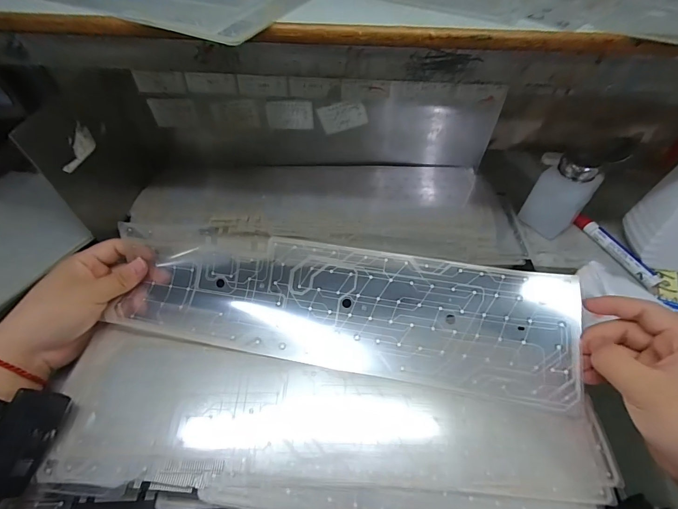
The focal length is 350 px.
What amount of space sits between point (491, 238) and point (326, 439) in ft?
0.974

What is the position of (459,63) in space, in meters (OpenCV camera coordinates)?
(0.085, -0.134, 0.248)

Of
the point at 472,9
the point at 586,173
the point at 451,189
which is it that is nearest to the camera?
the point at 472,9

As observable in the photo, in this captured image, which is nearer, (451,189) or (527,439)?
(527,439)

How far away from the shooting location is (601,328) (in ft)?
0.959

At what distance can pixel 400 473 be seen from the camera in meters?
0.262

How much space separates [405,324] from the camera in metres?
0.318

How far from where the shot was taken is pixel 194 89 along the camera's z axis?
1.443ft

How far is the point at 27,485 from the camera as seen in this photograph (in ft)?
0.860

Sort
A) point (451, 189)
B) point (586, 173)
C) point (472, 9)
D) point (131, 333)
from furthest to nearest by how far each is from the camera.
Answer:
point (451, 189) > point (586, 173) > point (131, 333) > point (472, 9)

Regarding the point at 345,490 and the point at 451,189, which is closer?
the point at 345,490

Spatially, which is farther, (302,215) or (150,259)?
(302,215)

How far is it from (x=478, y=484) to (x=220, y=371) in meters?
0.222

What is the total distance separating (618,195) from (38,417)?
2.214 feet

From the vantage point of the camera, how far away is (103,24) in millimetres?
248

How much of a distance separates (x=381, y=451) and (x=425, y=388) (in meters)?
0.061

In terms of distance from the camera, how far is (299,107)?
1.484ft

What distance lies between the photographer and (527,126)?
0.585m

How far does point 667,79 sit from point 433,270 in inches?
8.35

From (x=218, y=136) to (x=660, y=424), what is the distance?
1.747ft

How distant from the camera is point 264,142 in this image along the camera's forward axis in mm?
496

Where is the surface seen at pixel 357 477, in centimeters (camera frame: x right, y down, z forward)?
(1.4, 16.5, 26.0)

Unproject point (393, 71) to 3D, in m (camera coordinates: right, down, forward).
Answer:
(0.040, -0.133, 0.257)
